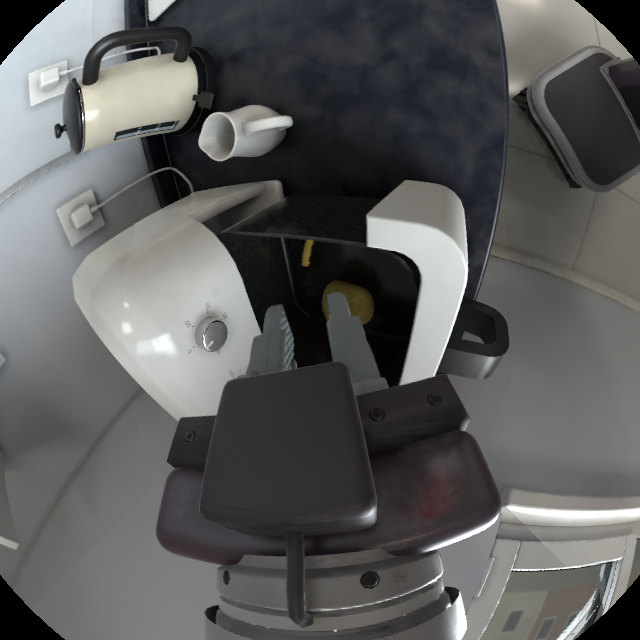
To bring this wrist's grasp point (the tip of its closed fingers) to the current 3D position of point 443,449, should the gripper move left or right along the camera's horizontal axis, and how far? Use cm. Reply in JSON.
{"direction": "right", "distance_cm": 3.8}

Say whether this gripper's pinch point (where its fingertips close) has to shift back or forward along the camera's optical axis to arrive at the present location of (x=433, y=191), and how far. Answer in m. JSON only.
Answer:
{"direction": "forward", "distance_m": 0.026}

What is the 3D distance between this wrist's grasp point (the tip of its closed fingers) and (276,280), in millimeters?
233

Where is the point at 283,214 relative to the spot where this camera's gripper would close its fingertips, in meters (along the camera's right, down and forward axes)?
(-0.030, -0.106, 0.076)

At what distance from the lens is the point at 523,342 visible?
0.474m

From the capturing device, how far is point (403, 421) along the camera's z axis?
0.201ft

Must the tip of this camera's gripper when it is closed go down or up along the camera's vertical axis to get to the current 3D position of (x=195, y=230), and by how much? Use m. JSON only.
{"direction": "up", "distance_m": 0.083}

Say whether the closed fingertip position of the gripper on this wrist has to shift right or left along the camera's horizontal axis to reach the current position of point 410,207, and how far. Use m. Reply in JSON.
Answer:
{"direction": "right", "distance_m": 0.068}

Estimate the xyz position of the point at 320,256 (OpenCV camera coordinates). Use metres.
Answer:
(0.001, -0.092, 0.348)

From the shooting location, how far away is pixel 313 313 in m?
0.438

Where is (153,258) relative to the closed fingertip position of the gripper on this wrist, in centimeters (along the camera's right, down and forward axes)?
(-13.4, -5.0, 1.3)

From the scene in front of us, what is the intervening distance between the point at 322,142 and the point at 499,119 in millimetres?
216

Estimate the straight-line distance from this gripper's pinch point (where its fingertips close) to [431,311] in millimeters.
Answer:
85

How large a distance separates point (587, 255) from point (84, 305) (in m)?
1.464

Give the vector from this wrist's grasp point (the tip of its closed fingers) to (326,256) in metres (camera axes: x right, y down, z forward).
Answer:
(0.016, -0.089, 0.185)

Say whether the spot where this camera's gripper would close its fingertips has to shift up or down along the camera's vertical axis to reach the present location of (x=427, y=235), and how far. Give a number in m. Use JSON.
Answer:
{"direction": "up", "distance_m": 0.047}

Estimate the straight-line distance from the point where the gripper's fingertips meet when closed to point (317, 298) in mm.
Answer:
252

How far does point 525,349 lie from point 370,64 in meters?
0.647

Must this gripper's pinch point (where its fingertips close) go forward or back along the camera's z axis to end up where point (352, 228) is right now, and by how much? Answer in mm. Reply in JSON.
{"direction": "forward", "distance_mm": 27}

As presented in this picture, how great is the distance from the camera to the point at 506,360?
0.449 metres
